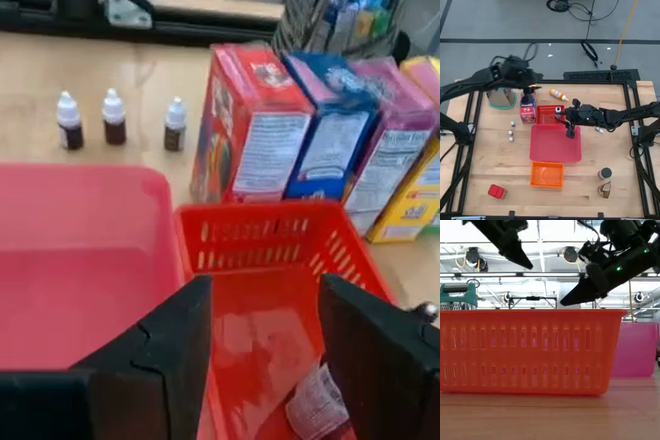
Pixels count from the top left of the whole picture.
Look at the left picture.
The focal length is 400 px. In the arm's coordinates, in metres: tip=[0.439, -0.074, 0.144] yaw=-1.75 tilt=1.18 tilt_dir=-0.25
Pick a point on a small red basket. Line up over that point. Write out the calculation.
Small red basket: at (263, 264)
Where the gripper would land: (220, 405)
Offset right in the image ≈ 0.036 m
Offset up in the image ≈ 0.121 m
Image right, in the arm's axes = (cos(yaw), sin(yaw)) = (cos(-1.75), sin(-1.75)) = (-0.178, -0.984)
Image up, in the arm's axes = (-sin(yaw), cos(yaw)) = (0.984, -0.178)
Move = offset right · image right + offset up · image up = 0.036 · (-0.178, -0.984) + 0.121 · (0.984, -0.178) = (0.113, -0.057) m
Target = tip + move = (0.439, -0.074) + (0.113, -0.057) = (0.552, -0.131) m
Distance to move = √(0.113² + (-0.057)²) = 0.127 m
Lined up before moving (within 0.02 m)? 0.127 ≥ 0.02, so no
